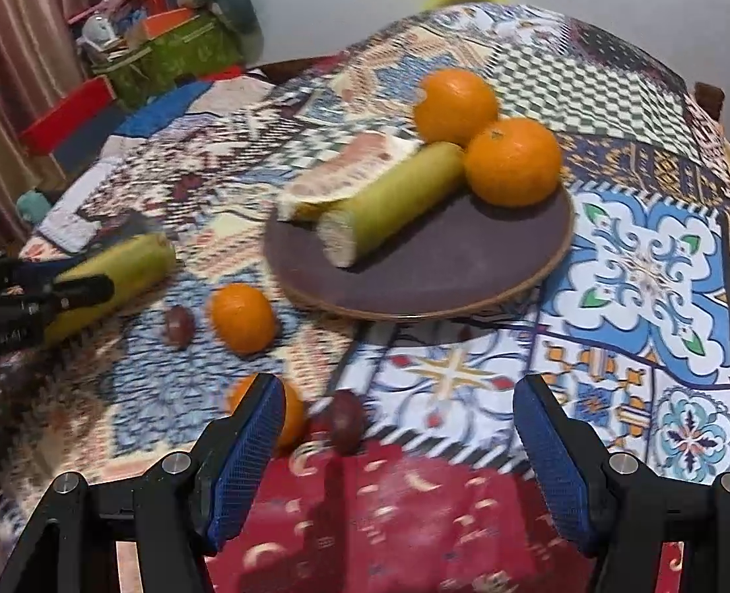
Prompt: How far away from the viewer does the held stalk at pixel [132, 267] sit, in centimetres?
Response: 22.9cm

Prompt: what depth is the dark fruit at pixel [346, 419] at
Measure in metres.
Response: 0.165m

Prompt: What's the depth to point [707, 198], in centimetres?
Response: 25.8cm

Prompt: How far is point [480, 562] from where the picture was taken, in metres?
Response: 0.123m

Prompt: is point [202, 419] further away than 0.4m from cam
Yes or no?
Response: no

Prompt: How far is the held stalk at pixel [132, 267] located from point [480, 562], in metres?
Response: 0.245m

